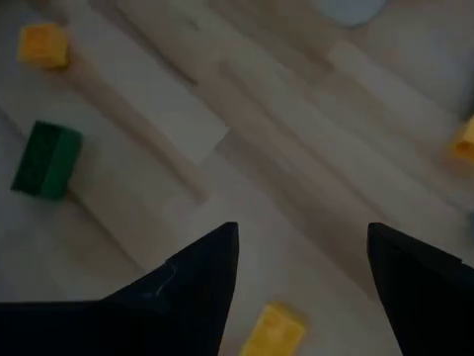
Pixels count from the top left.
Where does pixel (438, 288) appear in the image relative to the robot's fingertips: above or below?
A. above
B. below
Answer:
B
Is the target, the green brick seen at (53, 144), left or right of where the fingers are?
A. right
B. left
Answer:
B
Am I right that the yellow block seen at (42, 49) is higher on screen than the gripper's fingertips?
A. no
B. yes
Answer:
B
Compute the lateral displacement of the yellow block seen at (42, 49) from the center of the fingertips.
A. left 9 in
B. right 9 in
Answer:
A
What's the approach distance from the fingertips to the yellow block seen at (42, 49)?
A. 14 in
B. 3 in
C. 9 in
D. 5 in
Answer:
C
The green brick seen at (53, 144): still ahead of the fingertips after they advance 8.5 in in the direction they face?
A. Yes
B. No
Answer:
B
